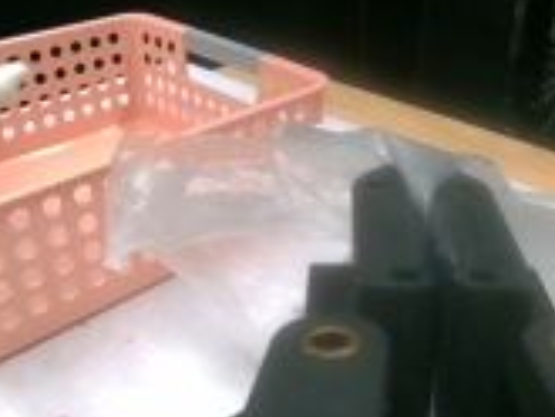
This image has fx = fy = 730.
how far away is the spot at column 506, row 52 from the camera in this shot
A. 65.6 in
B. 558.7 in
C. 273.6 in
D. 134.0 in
A. 65.6 in

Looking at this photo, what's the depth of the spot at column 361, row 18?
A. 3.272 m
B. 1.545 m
B. 1.545 m

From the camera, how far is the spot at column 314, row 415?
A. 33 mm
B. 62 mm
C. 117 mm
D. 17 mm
B. 62 mm

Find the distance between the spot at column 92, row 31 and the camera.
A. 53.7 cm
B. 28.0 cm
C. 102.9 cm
A. 53.7 cm

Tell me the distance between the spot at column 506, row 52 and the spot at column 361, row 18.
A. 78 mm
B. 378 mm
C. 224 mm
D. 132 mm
B. 378 mm

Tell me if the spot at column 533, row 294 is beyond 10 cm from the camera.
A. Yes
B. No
B. No

